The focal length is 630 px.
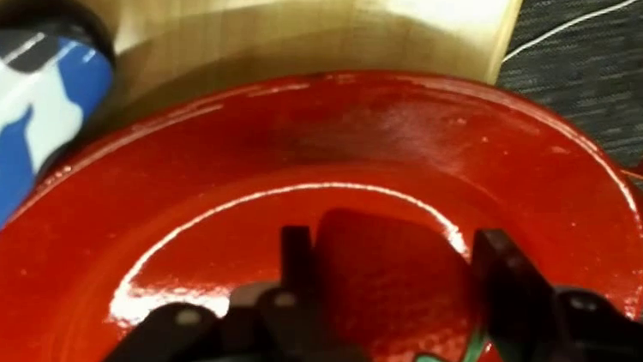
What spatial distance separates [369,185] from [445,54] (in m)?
0.05

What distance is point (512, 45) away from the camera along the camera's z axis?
134.3 centimetres

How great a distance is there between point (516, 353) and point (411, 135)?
2.71 inches

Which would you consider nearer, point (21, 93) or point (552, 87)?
point (21, 93)

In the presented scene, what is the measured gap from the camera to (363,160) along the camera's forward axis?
0.19 m

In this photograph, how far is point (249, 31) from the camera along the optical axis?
0.17m

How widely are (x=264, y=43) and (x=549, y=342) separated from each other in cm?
10.6

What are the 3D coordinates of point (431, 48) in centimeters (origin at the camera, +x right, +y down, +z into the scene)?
(3.2, -3.9, 19.1)

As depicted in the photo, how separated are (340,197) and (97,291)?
0.08 m

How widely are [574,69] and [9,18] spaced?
1435mm

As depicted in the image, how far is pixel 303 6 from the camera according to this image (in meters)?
0.17

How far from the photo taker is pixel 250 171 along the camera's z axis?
17.9cm

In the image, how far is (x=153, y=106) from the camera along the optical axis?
0.585 feet

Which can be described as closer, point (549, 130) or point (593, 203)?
point (549, 130)

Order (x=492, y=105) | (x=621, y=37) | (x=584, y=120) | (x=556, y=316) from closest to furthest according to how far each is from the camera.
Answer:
(x=556, y=316) → (x=492, y=105) → (x=621, y=37) → (x=584, y=120)

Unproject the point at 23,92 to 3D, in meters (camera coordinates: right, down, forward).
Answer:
(-0.064, -0.019, 0.133)

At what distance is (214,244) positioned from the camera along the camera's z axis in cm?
20.3

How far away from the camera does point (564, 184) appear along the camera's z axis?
0.21m

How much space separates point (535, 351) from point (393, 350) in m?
0.03

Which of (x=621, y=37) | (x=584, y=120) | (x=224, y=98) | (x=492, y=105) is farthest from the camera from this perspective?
(x=584, y=120)

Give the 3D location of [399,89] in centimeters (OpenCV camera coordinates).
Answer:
(2.0, -2.4, 17.0)

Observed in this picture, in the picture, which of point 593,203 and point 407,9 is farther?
point 593,203

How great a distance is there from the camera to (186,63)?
174mm
